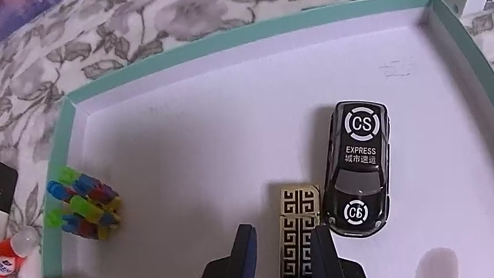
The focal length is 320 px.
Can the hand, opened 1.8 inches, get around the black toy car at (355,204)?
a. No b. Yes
b
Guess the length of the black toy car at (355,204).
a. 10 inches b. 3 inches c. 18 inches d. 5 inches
b
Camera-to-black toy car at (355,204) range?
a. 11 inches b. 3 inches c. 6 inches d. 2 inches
c
